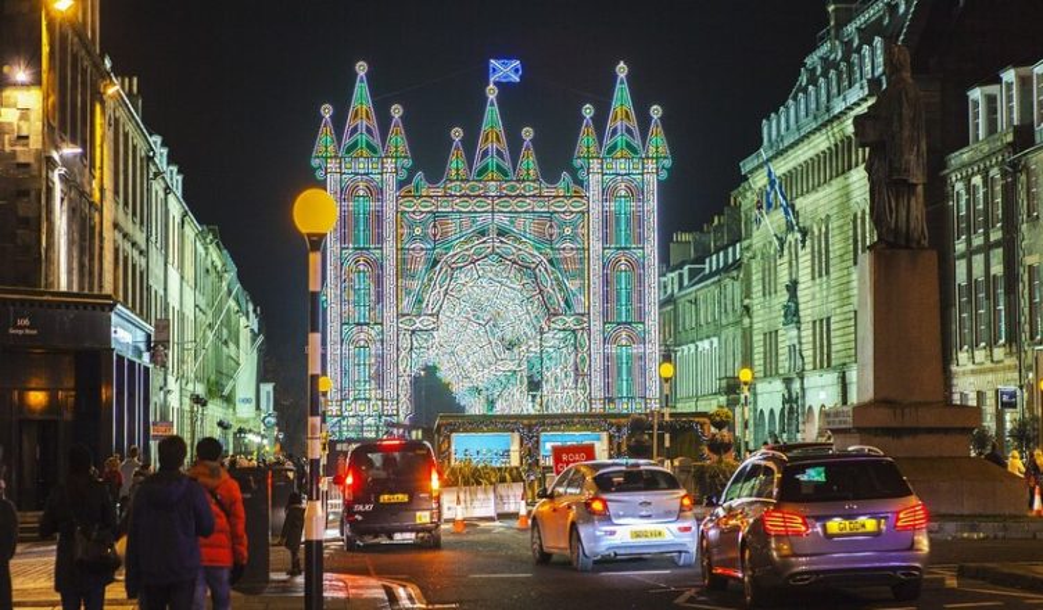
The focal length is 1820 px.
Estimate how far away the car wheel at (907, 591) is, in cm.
1793.8
